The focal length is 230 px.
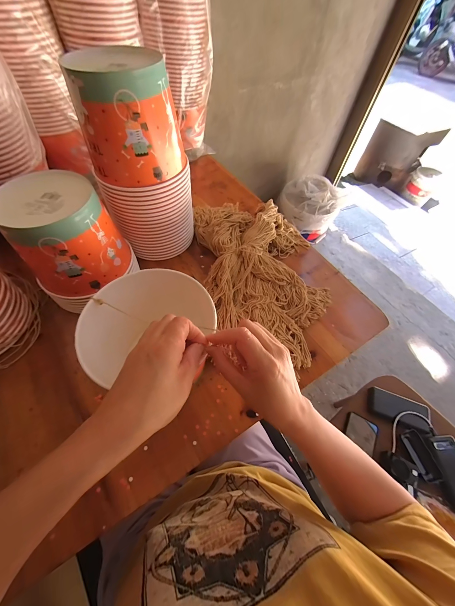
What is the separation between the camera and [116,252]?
15.46 inches

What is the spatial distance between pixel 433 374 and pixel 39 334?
1.51 meters

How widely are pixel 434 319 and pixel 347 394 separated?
0.72 meters

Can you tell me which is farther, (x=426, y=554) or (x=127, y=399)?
(x=426, y=554)

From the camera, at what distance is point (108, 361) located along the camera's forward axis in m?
0.26

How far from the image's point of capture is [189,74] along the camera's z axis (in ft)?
1.89

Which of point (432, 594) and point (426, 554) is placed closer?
point (432, 594)

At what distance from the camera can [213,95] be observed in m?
0.81

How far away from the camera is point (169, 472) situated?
0.32m

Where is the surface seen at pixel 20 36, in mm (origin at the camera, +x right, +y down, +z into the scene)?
(-354, -457, 400)

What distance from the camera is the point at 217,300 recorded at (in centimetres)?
42.2

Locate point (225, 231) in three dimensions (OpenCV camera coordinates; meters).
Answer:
(-0.004, -0.150, 0.489)

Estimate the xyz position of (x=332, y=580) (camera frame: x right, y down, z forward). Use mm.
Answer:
(83, 218, 183)

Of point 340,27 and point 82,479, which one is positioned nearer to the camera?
point 82,479

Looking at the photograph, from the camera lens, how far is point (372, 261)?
148.3cm

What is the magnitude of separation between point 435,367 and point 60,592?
4.986 feet

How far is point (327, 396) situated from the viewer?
3.430 feet

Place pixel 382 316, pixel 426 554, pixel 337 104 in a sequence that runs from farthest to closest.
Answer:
pixel 337 104
pixel 382 316
pixel 426 554

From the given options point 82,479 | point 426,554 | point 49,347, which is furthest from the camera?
point 49,347

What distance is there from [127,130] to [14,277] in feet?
1.09

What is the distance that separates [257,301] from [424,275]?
1807 millimetres

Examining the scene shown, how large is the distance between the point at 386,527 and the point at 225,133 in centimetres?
112.8

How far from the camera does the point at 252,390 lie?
24.0 cm
